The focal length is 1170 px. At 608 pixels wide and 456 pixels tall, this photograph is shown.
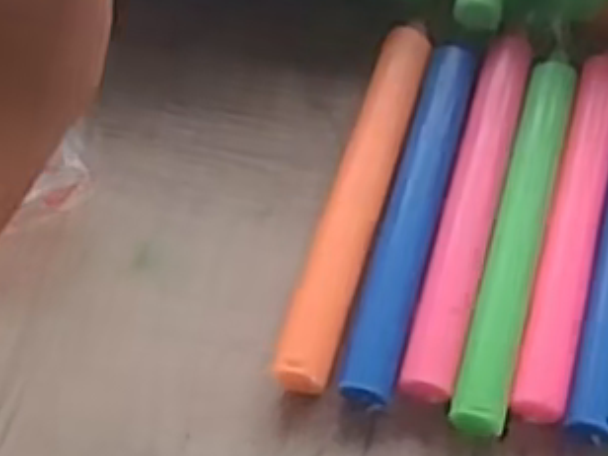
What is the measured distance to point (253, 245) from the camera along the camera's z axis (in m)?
0.446

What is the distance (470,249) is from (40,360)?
16.1 cm

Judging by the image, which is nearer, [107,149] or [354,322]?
[354,322]

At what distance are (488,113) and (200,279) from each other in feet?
0.426

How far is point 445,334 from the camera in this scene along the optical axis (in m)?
0.414

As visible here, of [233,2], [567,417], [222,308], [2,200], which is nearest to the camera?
[2,200]

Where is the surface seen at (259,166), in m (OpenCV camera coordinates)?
(-0.017, -0.024, 0.464)

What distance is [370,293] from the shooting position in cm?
42.3

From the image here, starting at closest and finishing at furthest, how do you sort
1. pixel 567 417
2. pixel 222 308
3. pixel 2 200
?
pixel 2 200 < pixel 567 417 < pixel 222 308

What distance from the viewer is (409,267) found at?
1.403 ft

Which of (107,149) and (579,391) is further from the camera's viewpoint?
(107,149)

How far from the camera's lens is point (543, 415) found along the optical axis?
401mm

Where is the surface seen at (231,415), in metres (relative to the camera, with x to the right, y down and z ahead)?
(-0.025, 0.066, 0.415)

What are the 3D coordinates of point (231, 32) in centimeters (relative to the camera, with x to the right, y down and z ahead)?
(-3.1, -8.4, 50.8)

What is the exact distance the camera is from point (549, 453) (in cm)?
40.5

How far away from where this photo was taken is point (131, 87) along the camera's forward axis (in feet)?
1.602

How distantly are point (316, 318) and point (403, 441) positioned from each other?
0.173 feet

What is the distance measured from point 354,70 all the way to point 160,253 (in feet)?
0.373

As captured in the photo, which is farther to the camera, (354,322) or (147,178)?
(147,178)

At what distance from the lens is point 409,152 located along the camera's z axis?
0.451 m

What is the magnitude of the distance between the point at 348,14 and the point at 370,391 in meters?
0.180

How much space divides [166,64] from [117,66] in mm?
20

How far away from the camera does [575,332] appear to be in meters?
0.412
